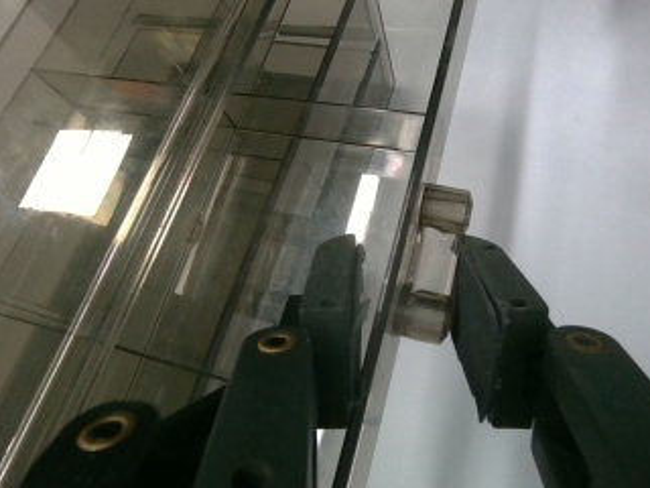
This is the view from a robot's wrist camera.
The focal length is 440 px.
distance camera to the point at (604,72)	20 cm
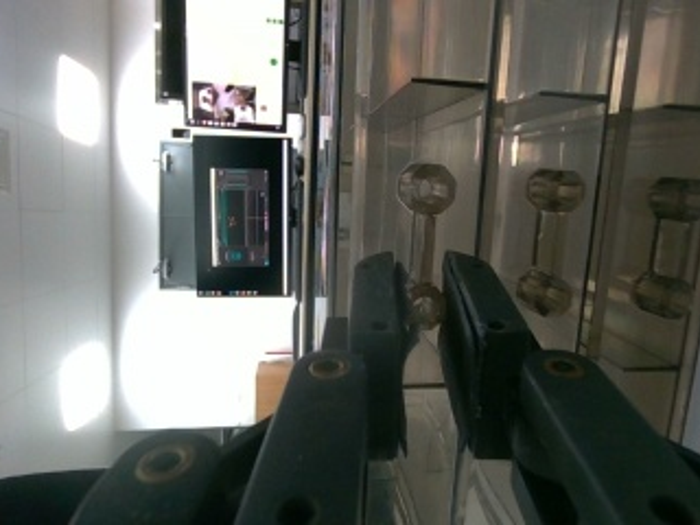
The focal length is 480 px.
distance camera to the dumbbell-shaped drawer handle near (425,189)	9 cm
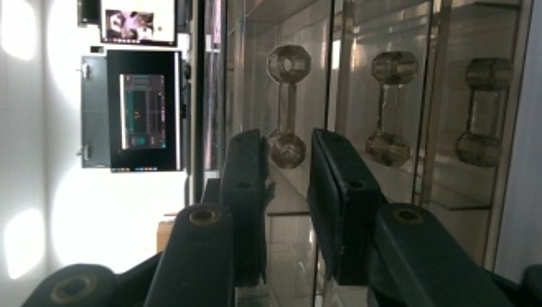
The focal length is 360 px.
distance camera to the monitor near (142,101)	134 cm
